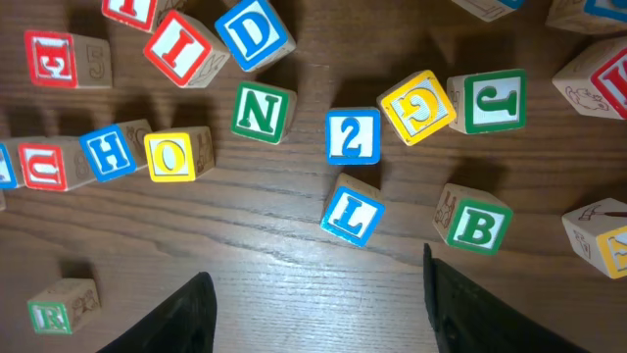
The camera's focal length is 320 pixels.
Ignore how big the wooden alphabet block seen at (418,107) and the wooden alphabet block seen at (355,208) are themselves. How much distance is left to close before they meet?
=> roughly 3.5 centimetres
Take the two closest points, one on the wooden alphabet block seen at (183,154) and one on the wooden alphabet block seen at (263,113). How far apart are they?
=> roughly 2.6 centimetres
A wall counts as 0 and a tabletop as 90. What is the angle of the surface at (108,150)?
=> roughly 90 degrees
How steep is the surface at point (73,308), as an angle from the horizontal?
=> roughly 89 degrees
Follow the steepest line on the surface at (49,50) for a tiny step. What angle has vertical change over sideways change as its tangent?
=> roughly 1 degree
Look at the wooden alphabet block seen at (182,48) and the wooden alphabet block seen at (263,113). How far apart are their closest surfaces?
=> roughly 2.1 centimetres
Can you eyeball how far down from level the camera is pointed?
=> roughly 73 degrees
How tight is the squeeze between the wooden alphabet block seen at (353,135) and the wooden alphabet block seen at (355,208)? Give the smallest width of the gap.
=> roughly 1.2 centimetres
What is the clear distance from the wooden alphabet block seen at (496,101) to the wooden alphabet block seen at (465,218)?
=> roughly 3.5 centimetres
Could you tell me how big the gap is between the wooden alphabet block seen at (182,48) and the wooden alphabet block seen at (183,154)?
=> roughly 2.4 centimetres
